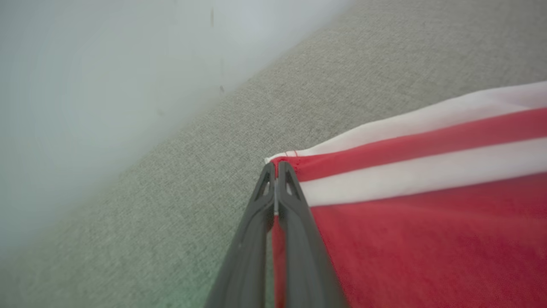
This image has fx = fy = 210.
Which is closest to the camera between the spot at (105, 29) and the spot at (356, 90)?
The spot at (356, 90)
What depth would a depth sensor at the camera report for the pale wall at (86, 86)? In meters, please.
0.206m
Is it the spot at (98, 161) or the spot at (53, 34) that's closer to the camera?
The spot at (53, 34)
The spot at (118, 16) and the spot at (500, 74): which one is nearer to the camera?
The spot at (500, 74)
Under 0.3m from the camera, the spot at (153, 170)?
Yes
